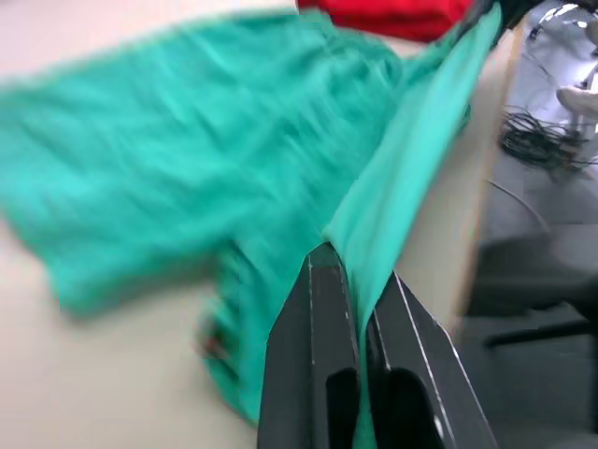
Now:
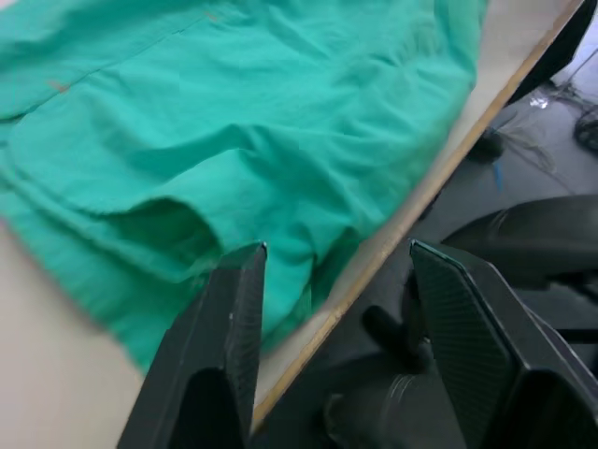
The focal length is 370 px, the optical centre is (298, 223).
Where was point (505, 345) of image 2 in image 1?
on the gripper
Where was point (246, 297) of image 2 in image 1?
on the gripper
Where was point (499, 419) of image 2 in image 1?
on the gripper
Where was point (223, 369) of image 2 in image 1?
on the gripper
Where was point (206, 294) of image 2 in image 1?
on the gripper
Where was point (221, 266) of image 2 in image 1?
on the gripper
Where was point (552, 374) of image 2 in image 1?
on the gripper
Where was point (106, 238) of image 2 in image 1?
out of view
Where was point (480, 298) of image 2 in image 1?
on the gripper
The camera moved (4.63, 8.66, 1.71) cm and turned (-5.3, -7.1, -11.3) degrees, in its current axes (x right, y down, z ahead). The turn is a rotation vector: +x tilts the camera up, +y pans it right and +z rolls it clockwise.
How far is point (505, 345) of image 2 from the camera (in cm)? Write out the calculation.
Same point in image 1: it moves with the camera, so can't triangulate
Depth ≈ 6.2 cm
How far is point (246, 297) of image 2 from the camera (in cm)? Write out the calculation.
Same point in image 1: it moves with the camera, so can't triangulate
Depth ≈ 7.3 cm
